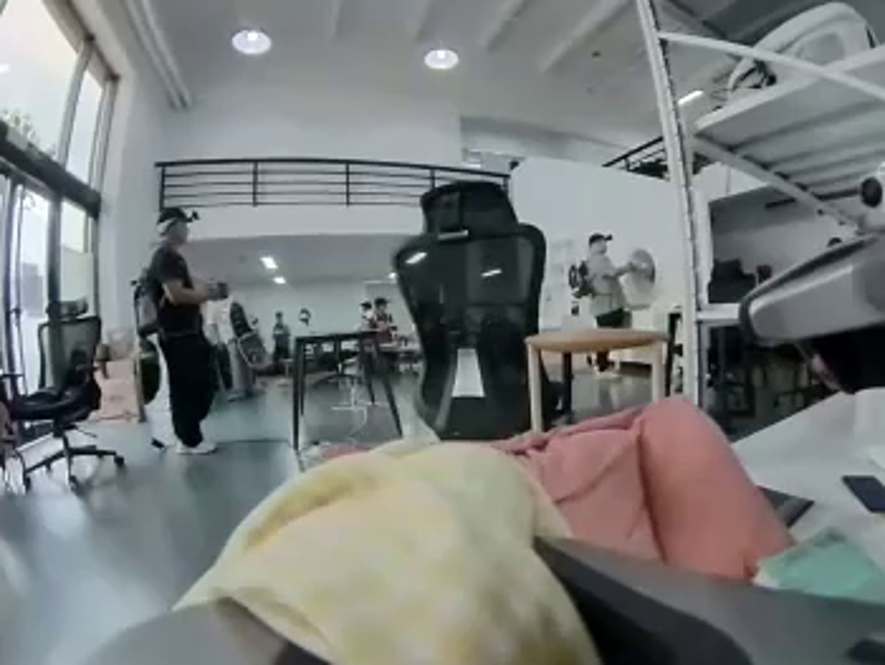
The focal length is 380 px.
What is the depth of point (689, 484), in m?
0.56
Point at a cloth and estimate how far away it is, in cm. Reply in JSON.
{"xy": [651, 481], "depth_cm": 60.1}
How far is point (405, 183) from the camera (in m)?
6.24
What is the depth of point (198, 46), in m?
4.03
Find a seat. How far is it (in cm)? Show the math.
Position in the image: (471, 279)
Edges: (410, 311), (537, 311)
Apparent size = 537 - 410 = 127 px
Physical size ≈ 42.5 cm
Depth = focal length × physical size / apparent size = 380 × 42.5 / 127 = 127.2 cm
